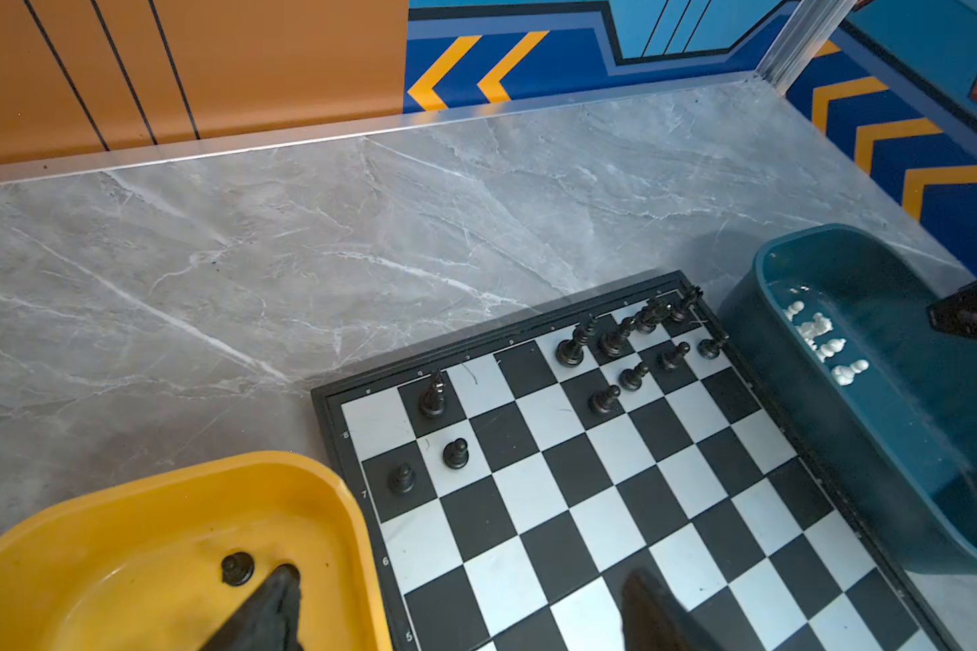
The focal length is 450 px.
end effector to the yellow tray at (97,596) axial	8.8 cm.
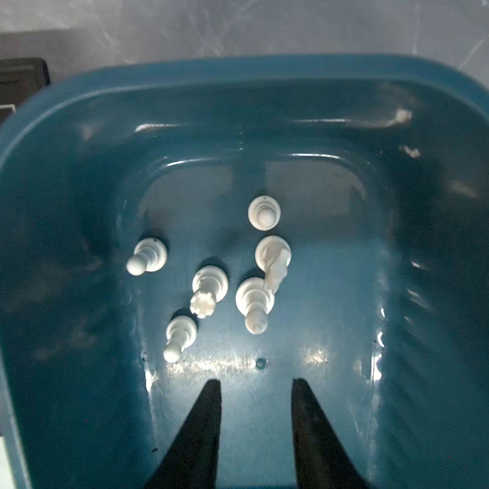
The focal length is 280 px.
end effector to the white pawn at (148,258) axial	4.6 cm.
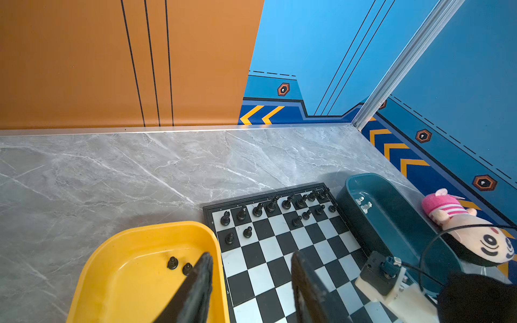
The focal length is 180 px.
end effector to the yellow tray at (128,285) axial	9.8 cm.
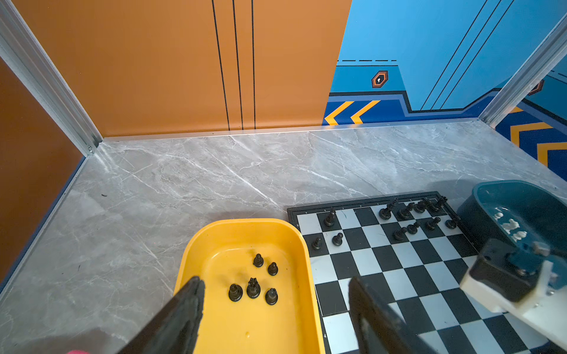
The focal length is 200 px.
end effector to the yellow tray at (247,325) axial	9.0 cm.
